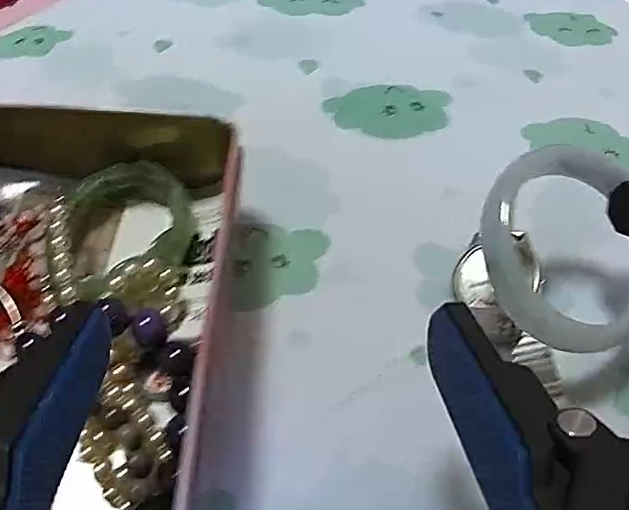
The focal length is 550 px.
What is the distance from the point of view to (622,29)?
0.33 meters

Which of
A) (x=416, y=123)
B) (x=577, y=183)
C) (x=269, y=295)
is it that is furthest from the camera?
(x=416, y=123)

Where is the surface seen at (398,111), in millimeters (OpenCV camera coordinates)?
(44, -73, 274)

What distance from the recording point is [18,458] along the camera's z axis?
2.77 inches

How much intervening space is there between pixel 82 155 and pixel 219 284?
0.11 m

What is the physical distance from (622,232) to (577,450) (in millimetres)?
124

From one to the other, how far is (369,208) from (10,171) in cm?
16.5

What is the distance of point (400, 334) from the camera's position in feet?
0.66

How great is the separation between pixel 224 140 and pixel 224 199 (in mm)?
42

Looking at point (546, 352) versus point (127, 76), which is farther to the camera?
point (127, 76)

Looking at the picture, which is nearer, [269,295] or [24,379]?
[24,379]

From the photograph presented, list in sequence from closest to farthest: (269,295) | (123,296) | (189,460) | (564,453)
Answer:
(564,453)
(189,460)
(123,296)
(269,295)

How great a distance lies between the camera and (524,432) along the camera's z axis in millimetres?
81

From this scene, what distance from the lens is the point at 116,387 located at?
0.532 feet

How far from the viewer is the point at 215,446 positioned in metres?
0.17

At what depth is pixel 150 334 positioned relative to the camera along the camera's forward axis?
0.563ft

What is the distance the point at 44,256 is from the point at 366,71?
196 millimetres

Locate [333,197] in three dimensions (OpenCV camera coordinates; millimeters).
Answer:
(8, -25, 240)

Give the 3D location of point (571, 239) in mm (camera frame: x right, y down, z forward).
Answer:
(114, -3, 227)

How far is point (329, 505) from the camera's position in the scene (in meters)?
0.16

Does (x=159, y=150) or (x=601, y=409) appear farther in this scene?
(x=159, y=150)

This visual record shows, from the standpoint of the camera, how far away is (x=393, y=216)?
0.23m

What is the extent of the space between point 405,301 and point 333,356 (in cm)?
3.6
